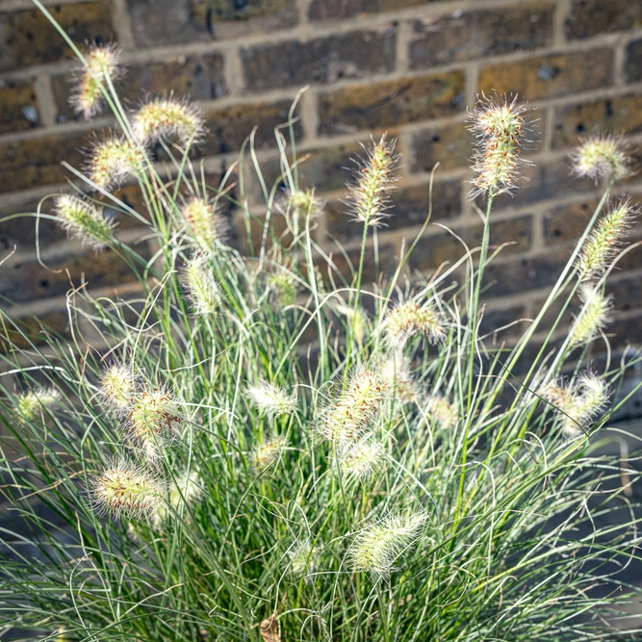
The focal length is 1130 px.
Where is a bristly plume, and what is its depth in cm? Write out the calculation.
Position in the image: (498, 144)
Edges: (494, 195), (500, 97)
Size in the image = √((500 − 494)² + (195 − 97)²) = 98 px
True size ≈ 8.4 cm
Depth = focal length × true size ÷ size in the image = 1130 × 8.4 ÷ 98 = 96.9 cm
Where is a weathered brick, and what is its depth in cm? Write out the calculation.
Position in the image: (156, 82)
Edges: (54, 95), (223, 72)
Size in the image = √((223 − 54)² + (95 − 72)²) = 171 px
True size ≈ 21.9 cm
Depth = focal length × true size ÷ size in the image = 1130 × 21.9 ÷ 171 = 144.7 cm
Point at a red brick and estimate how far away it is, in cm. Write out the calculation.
Position in the image: (320, 60)
Edges: (244, 71), (395, 48)
Size in the image = √((395 − 244)² + (71 − 48)²) = 153 px
True size ≈ 20.0 cm
Depth = focal length × true size ÷ size in the image = 1130 × 20.0 ÷ 153 = 147.7 cm
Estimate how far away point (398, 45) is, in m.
1.507
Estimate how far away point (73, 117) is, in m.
1.432
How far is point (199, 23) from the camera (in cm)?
143.3
